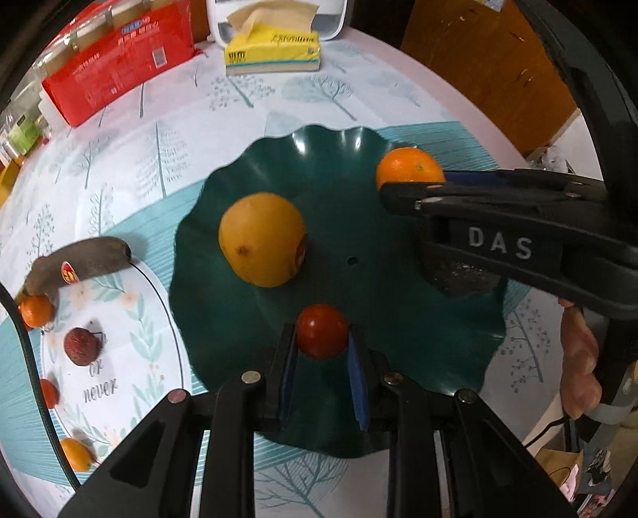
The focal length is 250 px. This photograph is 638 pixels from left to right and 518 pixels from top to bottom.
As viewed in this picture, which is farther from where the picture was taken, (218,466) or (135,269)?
(135,269)

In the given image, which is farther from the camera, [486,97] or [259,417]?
[486,97]

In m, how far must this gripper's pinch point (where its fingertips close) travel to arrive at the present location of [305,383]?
0.035

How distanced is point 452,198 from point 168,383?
18.9cm

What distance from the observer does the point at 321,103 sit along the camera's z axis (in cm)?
23.7

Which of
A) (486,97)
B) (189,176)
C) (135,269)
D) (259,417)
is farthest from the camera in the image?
(486,97)

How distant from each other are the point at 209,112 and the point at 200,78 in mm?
124

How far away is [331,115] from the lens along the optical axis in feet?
0.754

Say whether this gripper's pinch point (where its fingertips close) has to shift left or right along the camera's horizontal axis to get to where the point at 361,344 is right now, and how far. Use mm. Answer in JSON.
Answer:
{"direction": "right", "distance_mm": 19}

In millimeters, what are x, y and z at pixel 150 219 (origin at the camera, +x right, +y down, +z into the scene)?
(-143, -44, 172)

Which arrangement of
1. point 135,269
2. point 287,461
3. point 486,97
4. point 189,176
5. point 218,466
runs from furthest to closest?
1. point 486,97
2. point 189,176
3. point 135,269
4. point 287,461
5. point 218,466

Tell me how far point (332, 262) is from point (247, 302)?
62 mm

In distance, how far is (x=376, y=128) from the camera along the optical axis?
0.229 meters

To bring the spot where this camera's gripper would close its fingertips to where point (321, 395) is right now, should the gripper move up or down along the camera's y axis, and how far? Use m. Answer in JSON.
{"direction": "down", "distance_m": 0.040}

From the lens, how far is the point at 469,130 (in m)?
0.258

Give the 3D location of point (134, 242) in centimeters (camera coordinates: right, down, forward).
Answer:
(-15.5, -2.3, 16.4)

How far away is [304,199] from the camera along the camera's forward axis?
18.0 centimetres

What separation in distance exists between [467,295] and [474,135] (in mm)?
271

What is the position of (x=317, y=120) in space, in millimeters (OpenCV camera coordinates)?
(0, -159, 225)

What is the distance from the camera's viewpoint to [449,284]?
0.136 metres

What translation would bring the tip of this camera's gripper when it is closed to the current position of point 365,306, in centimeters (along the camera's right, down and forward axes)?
(3.2, -1.1, 2.6)

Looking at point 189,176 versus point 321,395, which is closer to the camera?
point 321,395

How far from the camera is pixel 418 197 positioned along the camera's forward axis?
4.29 inches

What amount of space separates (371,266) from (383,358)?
83 millimetres

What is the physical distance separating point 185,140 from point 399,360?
0.281 m

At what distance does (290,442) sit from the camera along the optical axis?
107 millimetres

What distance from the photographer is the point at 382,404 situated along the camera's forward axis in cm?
7.0
